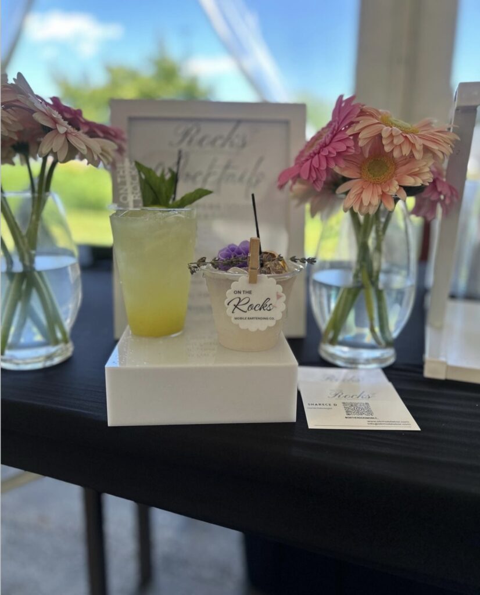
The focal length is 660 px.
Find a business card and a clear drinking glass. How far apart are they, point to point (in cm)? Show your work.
Business card: pixel (354, 406), depth ≈ 55.9 cm
Clear drinking glass: pixel (154, 266), depth ≈ 56.4 cm
Difference across the image ≈ 20.9 cm
Depth difference = 56.4 - 55.9 = 0.5 cm
Straight-line distance = √(difference across the image² + depth difference²) = √(20.9² + 0.5²) = 20.9 cm
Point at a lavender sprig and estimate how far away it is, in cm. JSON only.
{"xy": [243, 261], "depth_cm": 54.5}
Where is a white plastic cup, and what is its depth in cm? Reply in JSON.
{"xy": [226, 323], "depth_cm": 54.8}
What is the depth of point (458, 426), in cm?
53.3
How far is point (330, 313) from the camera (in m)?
0.65
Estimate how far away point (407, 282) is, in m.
0.65
